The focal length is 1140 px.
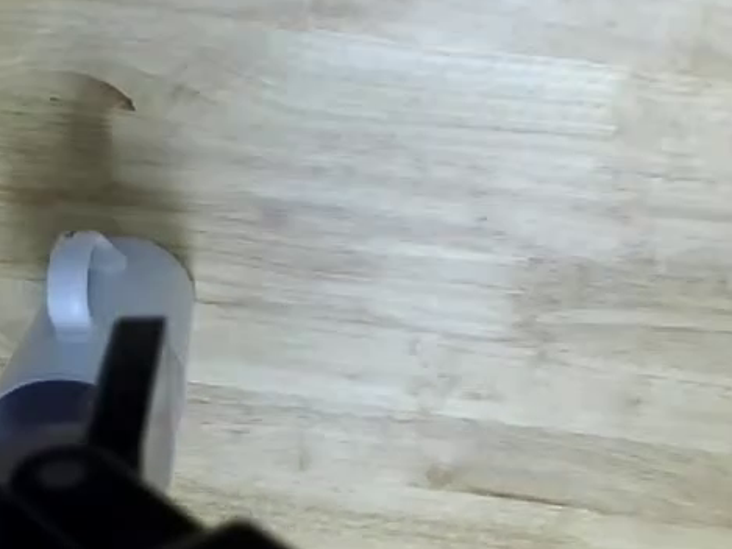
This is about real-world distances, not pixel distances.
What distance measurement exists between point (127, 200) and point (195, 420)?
136 mm

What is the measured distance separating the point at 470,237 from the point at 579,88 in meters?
0.089

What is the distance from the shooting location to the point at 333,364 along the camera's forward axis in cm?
59.6

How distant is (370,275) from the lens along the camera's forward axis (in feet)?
1.864

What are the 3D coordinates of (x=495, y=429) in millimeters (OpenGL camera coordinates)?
(67, -82, -617)

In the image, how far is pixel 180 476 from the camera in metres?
0.638

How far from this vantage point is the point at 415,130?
527 mm

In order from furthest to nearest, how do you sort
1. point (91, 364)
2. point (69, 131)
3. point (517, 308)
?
point (517, 308), point (69, 131), point (91, 364)

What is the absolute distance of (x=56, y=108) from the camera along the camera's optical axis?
52.3 cm

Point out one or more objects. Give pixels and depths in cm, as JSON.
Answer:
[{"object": "mug", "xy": [150, 293], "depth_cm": 52.2}]

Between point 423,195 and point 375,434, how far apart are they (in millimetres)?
146

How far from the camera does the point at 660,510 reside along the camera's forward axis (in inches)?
25.33

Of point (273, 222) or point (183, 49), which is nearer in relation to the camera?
point (183, 49)

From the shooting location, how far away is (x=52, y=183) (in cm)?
54.3

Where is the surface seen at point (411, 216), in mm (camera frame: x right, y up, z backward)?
(21, 28, -550)

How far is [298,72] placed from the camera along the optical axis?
0.513 meters

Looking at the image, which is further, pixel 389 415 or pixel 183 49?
pixel 389 415

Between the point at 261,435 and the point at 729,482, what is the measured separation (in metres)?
0.250
